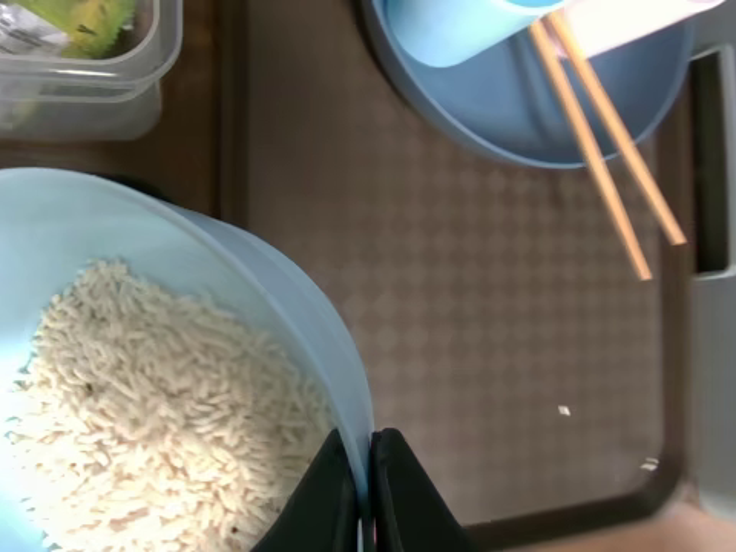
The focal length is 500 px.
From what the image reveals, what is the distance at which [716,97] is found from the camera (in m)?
0.33

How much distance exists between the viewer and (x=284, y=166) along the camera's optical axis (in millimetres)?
254

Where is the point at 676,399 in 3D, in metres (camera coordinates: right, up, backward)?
(0.206, -0.083, -0.334)

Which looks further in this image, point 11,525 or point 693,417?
point 693,417

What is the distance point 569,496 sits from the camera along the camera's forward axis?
0.31 metres

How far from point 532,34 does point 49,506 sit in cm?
29.1

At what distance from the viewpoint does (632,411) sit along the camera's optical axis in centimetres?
32.8

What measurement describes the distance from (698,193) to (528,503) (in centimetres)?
23.9

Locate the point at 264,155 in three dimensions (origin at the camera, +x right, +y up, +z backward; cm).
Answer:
(-5.3, 6.1, -25.1)

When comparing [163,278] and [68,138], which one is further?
[68,138]

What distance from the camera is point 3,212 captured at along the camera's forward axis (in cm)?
9.9

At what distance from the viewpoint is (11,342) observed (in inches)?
4.67

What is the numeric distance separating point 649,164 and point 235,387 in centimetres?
32.8

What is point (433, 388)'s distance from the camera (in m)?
0.28

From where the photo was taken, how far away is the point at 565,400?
0.31 meters

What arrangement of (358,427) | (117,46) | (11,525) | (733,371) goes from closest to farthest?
(358,427) → (11,525) → (117,46) → (733,371)

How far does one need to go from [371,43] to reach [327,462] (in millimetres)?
251
